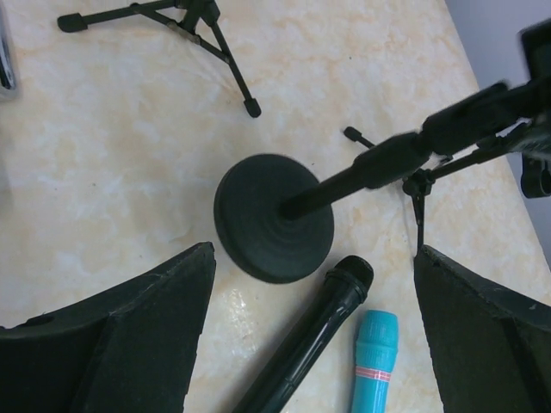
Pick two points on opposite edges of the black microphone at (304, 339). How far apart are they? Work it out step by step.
True size ≈ 3.5 cm
Edge pixels: (291, 330), (321, 351)
Apparent size = √((321 − 291)² + (351 − 330)²) = 37 px
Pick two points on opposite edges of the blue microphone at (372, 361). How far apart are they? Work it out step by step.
True size ≈ 4.0 cm
Edge pixels: (355, 361), (394, 363)
Apparent size = √((394 − 355)² + (363 − 361)²) = 39 px
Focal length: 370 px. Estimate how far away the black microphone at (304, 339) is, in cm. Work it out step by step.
Distance from the camera = focal length × true size ÷ apparent size = 370 × 3.5 ÷ 37 = 35.0 cm
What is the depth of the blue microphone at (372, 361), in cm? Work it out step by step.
Distance from the camera = focal length × true size ÷ apparent size = 370 × 4.0 ÷ 39 = 37.9 cm
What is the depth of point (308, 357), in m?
0.347
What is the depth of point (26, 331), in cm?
6.4
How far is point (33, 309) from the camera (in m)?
0.273
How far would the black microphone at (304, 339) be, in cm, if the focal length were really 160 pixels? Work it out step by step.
Distance from the camera = focal length × true size ÷ apparent size = 160 × 3.5 ÷ 37 = 15.1 cm
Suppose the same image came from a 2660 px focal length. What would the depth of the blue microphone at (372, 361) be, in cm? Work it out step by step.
Distance from the camera = focal length × true size ÷ apparent size = 2660 × 4.0 ÷ 39 = 272.8 cm
